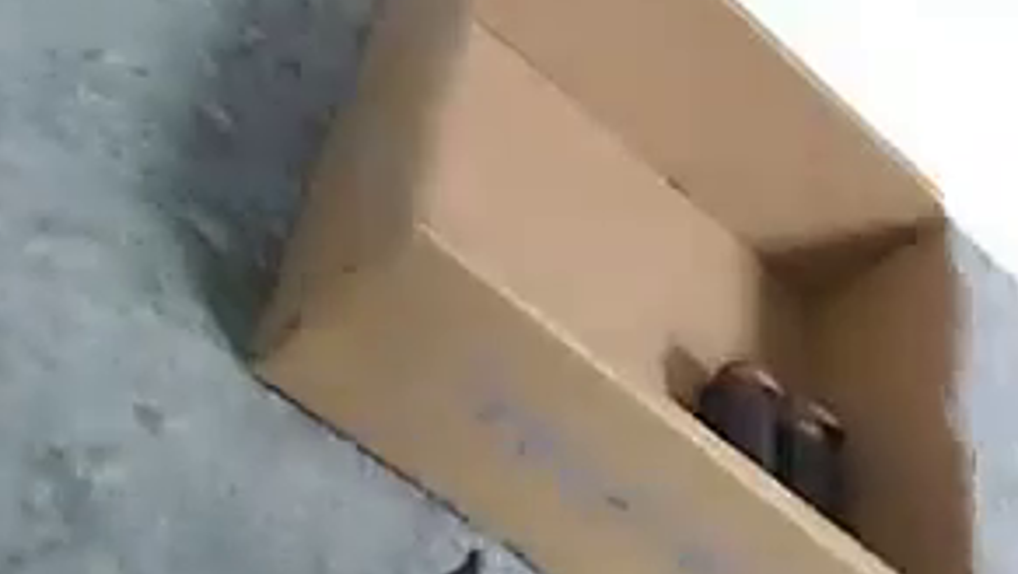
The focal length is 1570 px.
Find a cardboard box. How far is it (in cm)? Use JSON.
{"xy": [404, 264], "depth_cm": 26.3}
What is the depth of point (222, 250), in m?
0.298
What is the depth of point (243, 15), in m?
0.338
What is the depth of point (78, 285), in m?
0.269
